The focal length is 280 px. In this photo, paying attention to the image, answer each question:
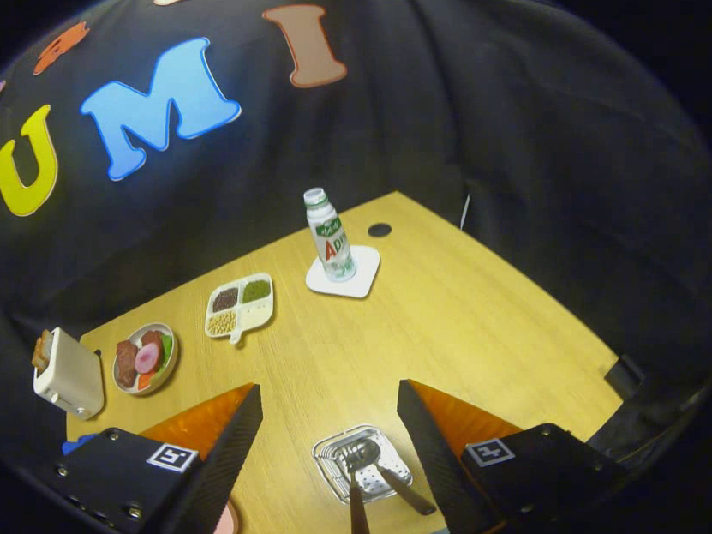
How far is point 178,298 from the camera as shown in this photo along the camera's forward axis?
26.28 inches

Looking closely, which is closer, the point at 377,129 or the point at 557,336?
the point at 557,336

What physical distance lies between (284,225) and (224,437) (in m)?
0.737

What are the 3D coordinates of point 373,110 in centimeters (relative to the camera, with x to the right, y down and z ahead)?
(6.0, -51.7, 69.0)

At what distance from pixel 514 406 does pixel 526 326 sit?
0.160 metres

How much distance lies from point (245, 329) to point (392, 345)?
0.933ft

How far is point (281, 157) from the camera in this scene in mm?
664

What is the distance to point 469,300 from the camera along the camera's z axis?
1.555ft

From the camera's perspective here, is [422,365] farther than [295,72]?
No

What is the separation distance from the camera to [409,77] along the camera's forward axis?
633 millimetres

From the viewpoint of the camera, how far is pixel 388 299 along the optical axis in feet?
1.703

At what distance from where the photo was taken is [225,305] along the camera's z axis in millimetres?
576

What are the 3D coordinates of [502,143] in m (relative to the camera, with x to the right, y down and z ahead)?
(0.395, -0.376, 0.605)

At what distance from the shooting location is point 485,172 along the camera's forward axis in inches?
28.74

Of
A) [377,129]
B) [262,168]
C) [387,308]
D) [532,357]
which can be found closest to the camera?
[532,357]

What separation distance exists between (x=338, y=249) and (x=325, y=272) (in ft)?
0.323

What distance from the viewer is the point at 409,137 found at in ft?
2.470
